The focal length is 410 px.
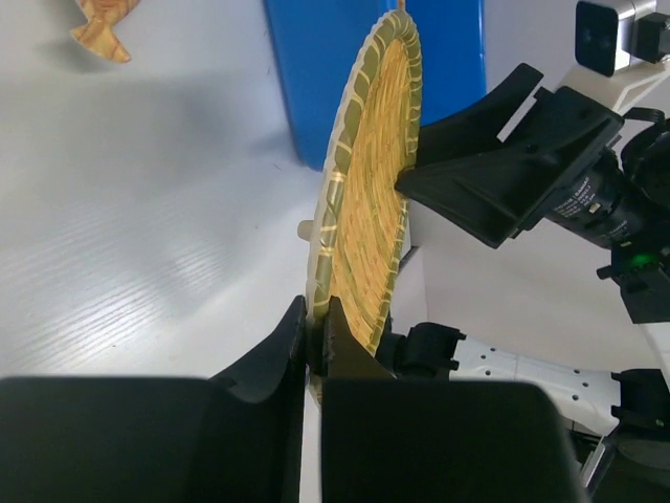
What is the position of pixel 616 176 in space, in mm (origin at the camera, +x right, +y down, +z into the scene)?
(197, -55, 286)

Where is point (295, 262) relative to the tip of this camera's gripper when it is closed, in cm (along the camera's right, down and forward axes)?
(-4.0, -0.8, 33.8)

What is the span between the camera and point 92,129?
273mm

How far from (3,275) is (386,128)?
0.759ft

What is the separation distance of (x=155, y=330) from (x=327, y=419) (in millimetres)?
329

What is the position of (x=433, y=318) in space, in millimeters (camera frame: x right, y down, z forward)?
(221, 140, 919)

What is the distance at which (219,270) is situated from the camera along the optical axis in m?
0.382

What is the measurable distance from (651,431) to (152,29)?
627mm

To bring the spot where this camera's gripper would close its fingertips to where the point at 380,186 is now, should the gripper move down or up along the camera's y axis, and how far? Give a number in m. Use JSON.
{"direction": "up", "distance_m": 0.053}

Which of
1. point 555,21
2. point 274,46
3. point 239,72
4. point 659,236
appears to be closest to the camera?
point 659,236

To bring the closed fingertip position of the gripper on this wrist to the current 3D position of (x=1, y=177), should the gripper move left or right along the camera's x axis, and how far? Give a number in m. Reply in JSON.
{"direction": "left", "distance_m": 0.183}

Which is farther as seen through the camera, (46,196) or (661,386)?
(661,386)

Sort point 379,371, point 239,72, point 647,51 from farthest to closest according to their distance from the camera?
point 239,72, point 647,51, point 379,371

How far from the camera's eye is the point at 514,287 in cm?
79.9

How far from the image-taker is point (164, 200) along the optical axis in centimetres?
32.5

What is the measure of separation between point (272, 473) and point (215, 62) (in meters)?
0.373

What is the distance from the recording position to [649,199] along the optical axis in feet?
0.952

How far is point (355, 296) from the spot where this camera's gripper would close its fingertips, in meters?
0.052

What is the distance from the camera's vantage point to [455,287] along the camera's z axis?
0.858 metres

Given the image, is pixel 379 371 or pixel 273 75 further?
pixel 273 75

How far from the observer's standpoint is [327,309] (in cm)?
12.4

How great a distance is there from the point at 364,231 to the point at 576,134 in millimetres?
139

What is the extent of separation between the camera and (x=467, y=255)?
814mm

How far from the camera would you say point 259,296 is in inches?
17.11

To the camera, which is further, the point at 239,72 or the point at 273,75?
the point at 273,75

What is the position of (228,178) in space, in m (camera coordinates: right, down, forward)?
(-0.099, -0.072, 0.384)

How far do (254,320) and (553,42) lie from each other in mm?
579
